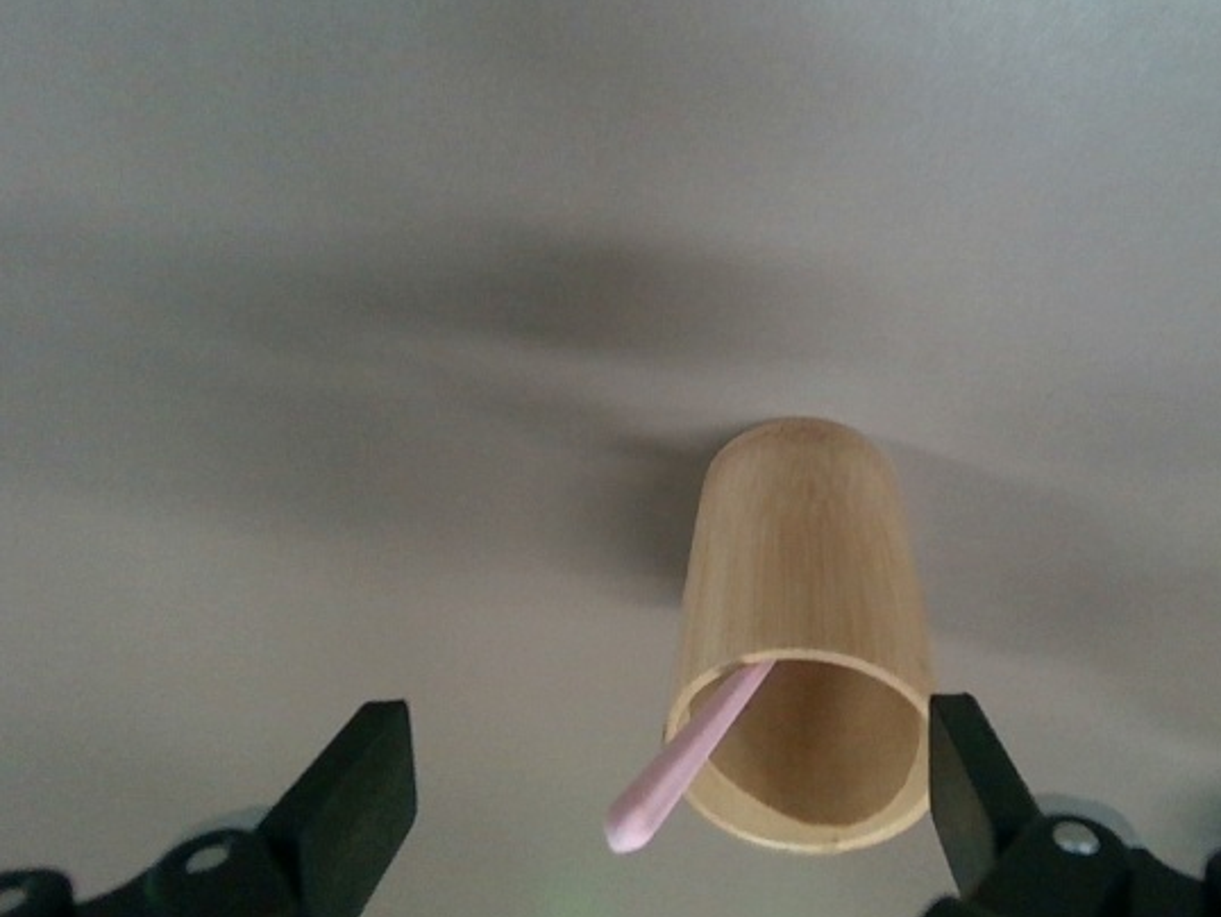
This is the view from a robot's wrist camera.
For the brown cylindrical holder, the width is 7.3cm.
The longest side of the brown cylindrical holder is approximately 14.6cm.
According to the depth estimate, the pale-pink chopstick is 17.0cm from the camera.
